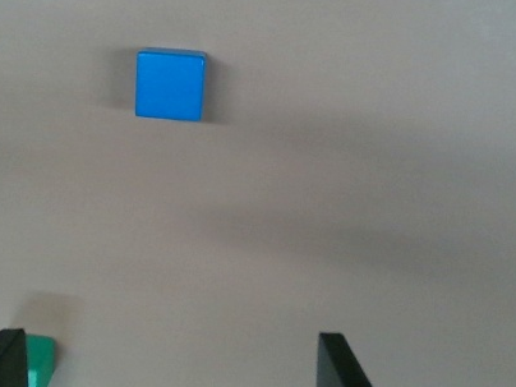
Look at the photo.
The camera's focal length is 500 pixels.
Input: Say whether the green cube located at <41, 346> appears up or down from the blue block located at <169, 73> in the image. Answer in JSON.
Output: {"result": "down"}
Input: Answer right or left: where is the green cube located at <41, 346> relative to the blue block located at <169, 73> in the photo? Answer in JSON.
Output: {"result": "left"}
